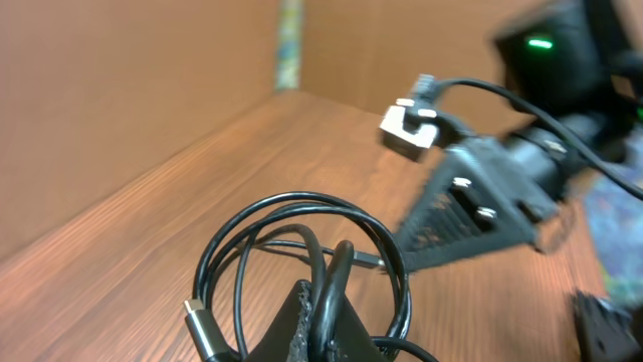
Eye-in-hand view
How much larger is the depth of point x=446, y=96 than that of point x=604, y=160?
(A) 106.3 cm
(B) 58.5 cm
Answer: B
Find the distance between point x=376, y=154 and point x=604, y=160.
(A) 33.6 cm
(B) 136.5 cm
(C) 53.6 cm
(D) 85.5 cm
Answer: C
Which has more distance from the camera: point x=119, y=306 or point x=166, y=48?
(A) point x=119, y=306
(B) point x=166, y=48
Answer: B
